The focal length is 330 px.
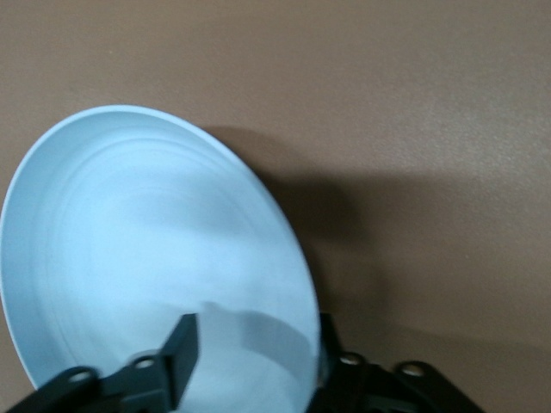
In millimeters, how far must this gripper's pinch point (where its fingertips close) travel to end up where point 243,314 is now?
11

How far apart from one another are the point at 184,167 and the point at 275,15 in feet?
0.283

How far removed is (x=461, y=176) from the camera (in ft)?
0.456

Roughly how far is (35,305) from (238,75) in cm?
18.8

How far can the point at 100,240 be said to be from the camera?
0.654 ft

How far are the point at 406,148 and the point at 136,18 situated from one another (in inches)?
6.40

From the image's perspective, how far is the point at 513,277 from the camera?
0.445 ft

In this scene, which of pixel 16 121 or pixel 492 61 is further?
pixel 16 121

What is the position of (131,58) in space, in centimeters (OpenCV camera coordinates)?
(-8.3, -8.5, 18.8)

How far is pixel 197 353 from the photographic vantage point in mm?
158

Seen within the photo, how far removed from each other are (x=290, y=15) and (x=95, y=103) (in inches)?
5.02

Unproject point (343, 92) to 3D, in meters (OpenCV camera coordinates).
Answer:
(0.030, -0.053, 0.152)

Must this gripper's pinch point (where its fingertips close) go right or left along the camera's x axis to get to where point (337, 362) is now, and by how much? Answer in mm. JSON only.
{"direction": "right", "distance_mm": 31}

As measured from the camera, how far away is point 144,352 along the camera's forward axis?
7.68 inches

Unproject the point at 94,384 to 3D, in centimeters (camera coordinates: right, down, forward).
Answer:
(-5.8, 5.6, 10.5)

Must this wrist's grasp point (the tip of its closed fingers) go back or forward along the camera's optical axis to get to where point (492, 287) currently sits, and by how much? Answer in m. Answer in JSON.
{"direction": "back", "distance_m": 0.025}

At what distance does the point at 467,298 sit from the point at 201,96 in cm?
16.0

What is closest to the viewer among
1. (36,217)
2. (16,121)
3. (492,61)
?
(492,61)

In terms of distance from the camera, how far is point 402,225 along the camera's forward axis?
14.8 centimetres

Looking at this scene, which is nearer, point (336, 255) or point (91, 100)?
point (336, 255)

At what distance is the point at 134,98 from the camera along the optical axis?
0.190 m

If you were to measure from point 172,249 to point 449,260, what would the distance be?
0.138 metres

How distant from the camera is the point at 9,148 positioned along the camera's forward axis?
0.226 metres

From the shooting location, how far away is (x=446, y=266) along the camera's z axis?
0.144 metres

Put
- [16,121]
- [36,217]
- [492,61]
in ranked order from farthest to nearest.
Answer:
[16,121] > [36,217] > [492,61]

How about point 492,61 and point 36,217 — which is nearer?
point 492,61

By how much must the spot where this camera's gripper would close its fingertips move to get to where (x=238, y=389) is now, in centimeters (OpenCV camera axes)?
(-1.0, 3.7, 1.2)
